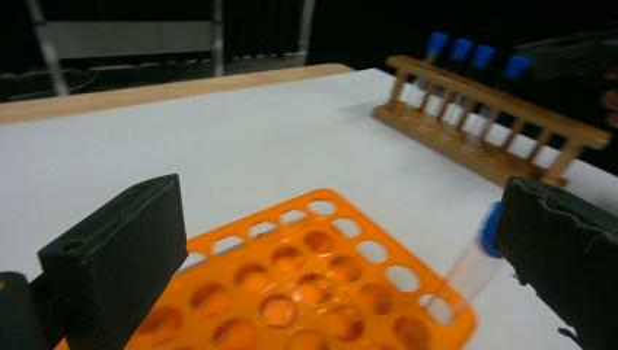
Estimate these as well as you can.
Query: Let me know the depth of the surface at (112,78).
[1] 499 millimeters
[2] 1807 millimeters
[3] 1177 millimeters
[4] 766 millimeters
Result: 2
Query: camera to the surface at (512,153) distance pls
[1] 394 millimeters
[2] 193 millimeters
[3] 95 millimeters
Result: 1
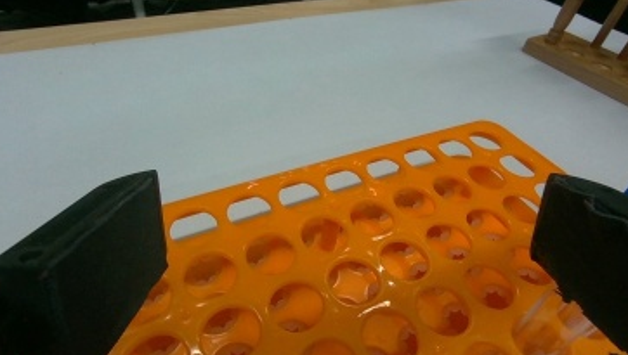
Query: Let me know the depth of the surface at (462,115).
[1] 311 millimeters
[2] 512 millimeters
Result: 1
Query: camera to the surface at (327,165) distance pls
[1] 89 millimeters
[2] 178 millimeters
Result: 2
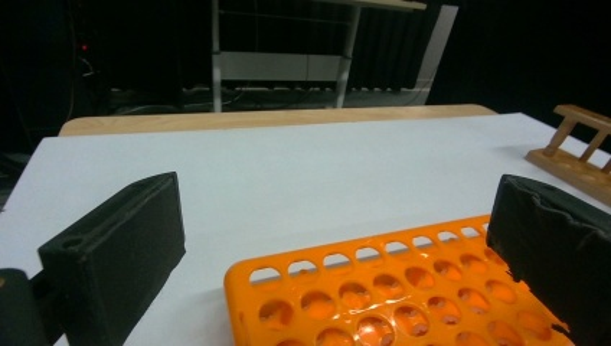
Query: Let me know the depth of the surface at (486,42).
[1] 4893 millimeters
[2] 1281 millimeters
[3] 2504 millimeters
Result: 2
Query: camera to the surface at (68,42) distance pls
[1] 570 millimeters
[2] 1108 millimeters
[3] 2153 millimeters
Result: 2
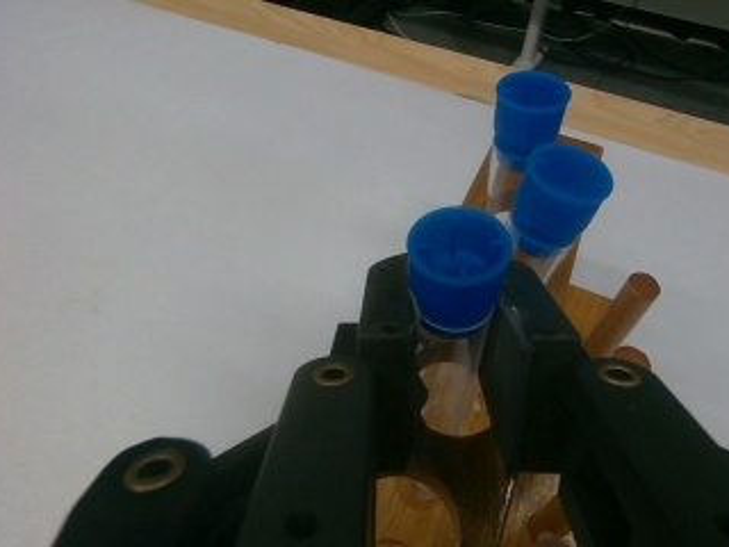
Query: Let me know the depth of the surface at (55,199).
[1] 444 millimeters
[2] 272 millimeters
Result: 2
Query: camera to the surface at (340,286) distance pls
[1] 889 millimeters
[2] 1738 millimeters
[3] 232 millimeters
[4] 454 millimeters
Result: 3
